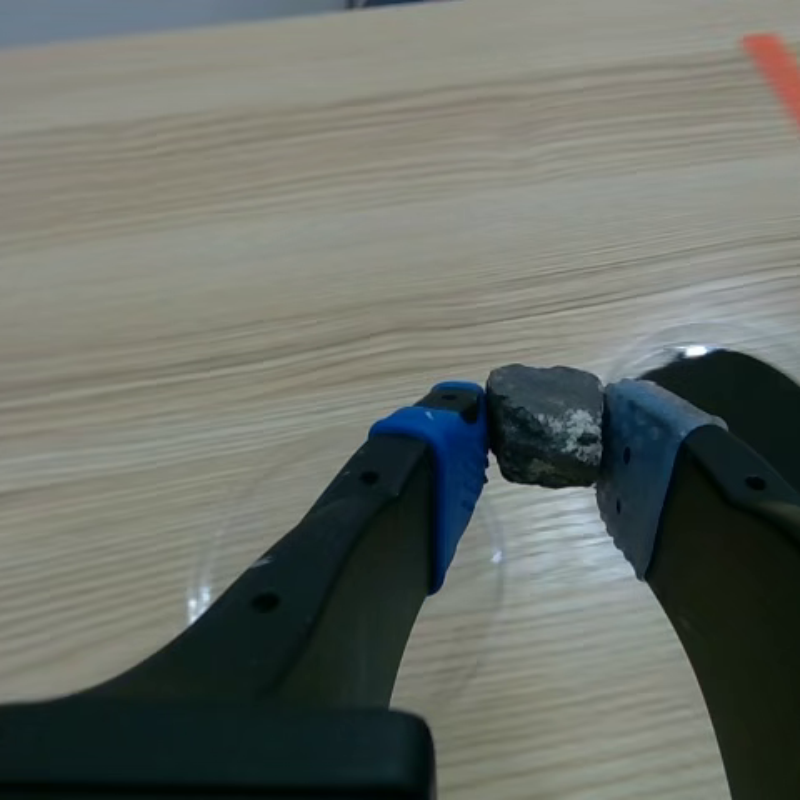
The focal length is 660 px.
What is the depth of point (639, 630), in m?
0.189
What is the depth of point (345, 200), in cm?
27.5
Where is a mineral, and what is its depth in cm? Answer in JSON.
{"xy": [547, 425], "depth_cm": 12.8}
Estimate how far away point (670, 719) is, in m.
0.177
